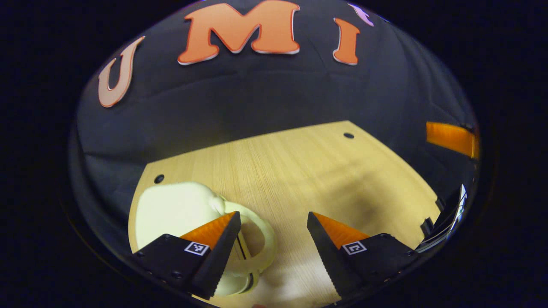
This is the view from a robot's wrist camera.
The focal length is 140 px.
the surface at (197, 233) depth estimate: 8.2 centimeters.
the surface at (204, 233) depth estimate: 8.5 centimeters.
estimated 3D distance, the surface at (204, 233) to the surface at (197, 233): 0.6 centimeters.
